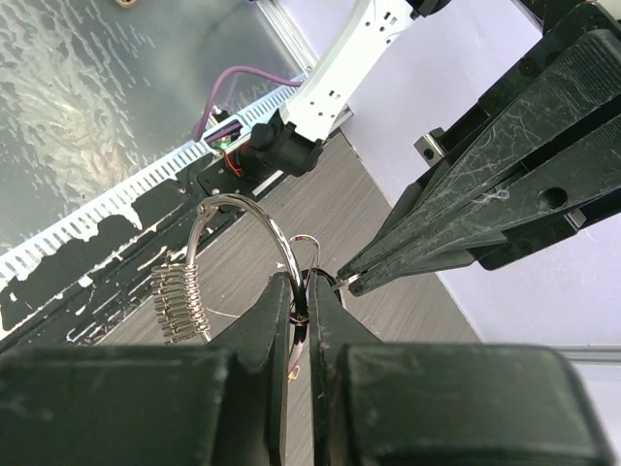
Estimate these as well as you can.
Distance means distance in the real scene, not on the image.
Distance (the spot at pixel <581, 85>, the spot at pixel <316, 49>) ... 28 in
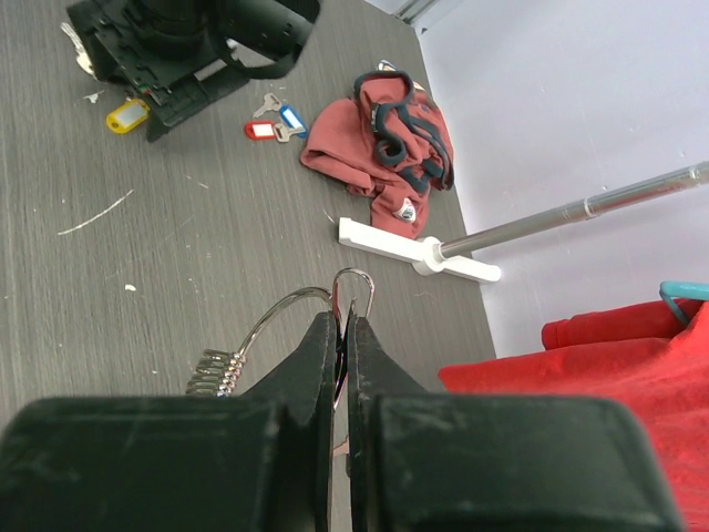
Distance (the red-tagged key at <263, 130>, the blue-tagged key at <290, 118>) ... 2 in
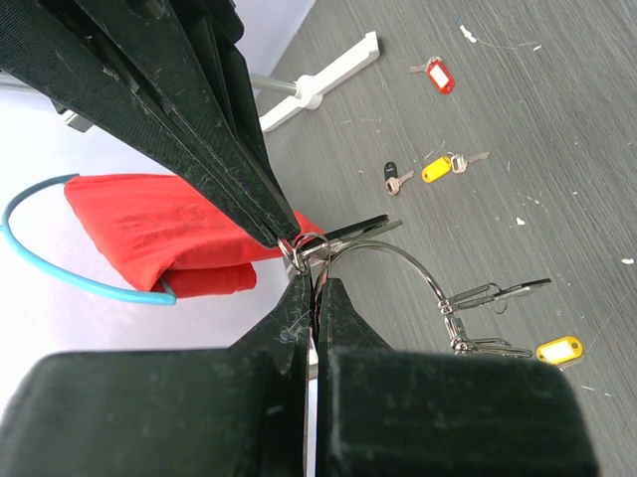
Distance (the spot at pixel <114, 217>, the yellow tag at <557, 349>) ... 20 in
